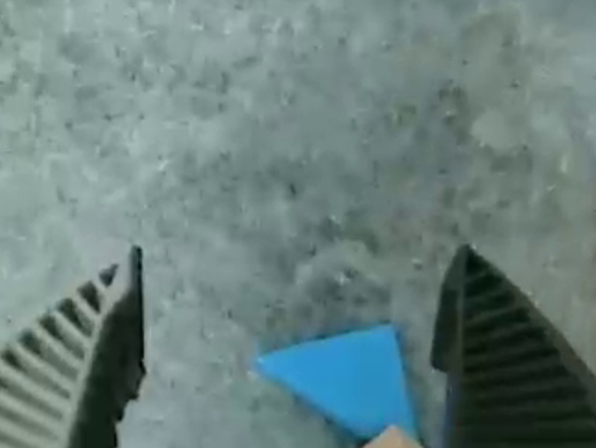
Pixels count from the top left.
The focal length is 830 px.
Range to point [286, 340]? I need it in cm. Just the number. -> 19.6
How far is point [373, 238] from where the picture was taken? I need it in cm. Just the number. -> 20.1
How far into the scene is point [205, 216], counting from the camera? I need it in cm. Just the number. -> 19.6
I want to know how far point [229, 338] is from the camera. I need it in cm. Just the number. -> 19.5
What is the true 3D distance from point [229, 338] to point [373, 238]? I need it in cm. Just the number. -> 4.1
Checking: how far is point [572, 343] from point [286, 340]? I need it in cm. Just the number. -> 6.8
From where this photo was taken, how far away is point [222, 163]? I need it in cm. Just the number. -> 19.7
